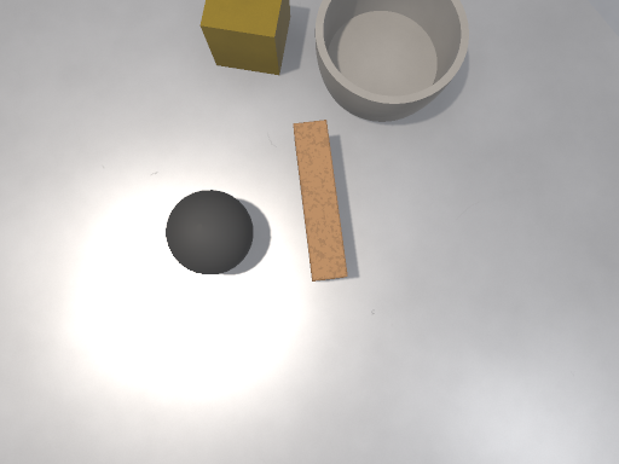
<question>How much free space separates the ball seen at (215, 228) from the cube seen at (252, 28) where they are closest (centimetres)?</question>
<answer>9.6 cm.</answer>
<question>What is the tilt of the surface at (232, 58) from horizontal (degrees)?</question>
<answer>90°.</answer>
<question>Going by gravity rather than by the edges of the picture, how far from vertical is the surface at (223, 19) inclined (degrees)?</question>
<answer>90°.</answer>
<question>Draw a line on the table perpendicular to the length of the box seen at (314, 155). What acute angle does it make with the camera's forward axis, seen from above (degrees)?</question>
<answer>83°.</answer>
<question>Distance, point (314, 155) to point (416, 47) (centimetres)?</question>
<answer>11.9 cm.</answer>
